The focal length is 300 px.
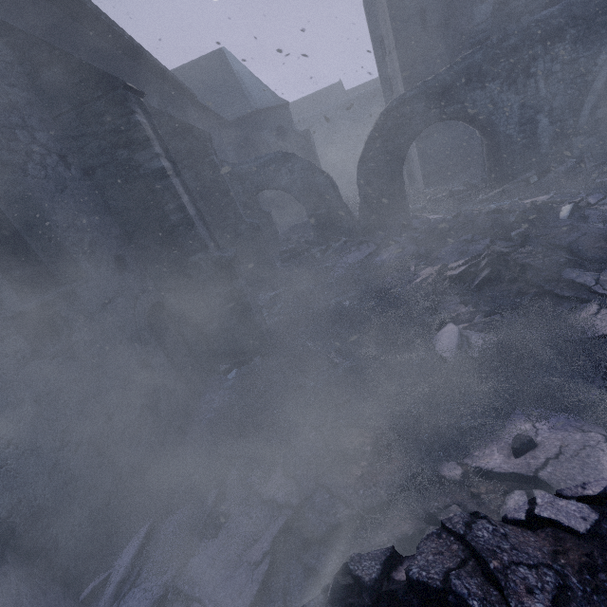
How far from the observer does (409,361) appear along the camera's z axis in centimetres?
416

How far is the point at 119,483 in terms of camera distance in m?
3.55

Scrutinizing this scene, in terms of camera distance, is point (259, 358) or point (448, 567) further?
point (259, 358)

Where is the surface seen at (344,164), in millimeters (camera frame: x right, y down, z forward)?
(4588, -15451, 33750)

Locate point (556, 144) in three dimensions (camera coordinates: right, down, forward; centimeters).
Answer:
(783, -492, 940)

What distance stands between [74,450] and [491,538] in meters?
3.79

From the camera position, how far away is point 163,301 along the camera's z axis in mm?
5695

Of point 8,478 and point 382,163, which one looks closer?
point 8,478

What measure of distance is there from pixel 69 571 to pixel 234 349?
3.77 metres

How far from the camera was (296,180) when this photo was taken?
446 inches

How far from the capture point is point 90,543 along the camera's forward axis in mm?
3029

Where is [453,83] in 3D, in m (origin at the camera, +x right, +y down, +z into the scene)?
(4.41, -6.44, 8.90)

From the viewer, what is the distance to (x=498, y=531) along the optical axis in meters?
1.89

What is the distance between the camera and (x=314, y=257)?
10758mm

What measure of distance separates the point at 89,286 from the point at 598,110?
1379 cm

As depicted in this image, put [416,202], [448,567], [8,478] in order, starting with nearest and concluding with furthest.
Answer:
1. [448,567]
2. [8,478]
3. [416,202]

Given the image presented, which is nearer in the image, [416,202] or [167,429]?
[167,429]

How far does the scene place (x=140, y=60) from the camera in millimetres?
8094

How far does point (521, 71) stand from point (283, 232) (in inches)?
450

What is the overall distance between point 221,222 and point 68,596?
8.38 m

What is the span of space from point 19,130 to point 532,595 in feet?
21.2

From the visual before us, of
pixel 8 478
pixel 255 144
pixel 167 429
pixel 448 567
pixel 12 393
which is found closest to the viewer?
pixel 448 567

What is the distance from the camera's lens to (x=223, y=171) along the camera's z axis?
356 inches
